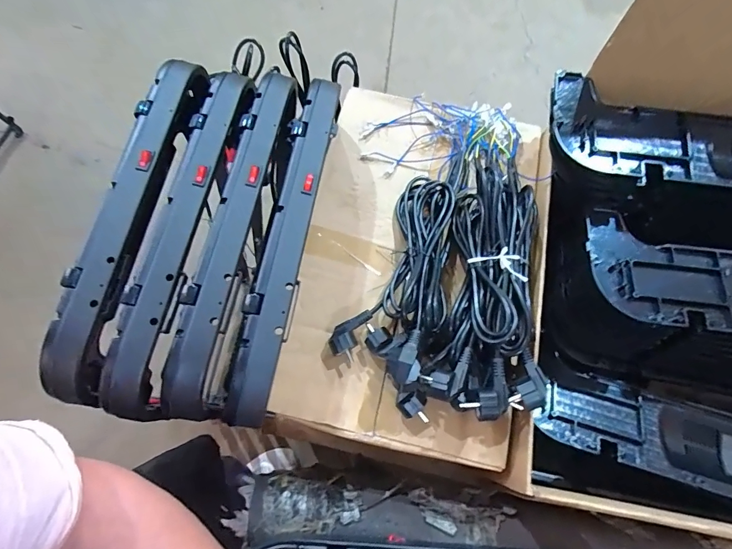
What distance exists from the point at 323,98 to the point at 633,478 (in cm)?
70.1

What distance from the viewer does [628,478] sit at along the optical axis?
1.905ft

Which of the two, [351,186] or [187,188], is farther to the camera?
[351,186]

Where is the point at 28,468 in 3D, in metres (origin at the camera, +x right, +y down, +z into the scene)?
(-0.241, 0.138, 0.281)

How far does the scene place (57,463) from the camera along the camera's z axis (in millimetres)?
300

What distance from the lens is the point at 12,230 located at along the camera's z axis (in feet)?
5.389

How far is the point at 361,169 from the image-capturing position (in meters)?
0.638

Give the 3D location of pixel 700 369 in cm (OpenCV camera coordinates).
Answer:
(47.1, 13.4, 55.6)

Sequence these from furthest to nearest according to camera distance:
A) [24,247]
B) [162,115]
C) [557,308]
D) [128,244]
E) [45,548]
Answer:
1. [24,247]
2. [557,308]
3. [162,115]
4. [128,244]
5. [45,548]

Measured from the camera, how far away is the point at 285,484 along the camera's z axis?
21.72 inches

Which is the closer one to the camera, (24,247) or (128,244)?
(128,244)

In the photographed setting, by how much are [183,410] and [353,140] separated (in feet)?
1.512

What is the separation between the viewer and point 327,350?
1.781 feet

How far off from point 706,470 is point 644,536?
12.2 cm

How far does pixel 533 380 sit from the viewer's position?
1.536ft

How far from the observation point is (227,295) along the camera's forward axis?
43.7 cm

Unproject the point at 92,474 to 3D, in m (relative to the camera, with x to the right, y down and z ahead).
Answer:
(-0.245, 0.179, 0.353)

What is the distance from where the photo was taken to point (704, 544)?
0.531m

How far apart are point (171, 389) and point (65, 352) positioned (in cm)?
12.0

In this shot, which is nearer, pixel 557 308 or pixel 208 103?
pixel 208 103

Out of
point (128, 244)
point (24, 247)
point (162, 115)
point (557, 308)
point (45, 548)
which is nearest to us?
point (45, 548)

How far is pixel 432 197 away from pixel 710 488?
0.532 meters

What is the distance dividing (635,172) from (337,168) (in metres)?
0.417
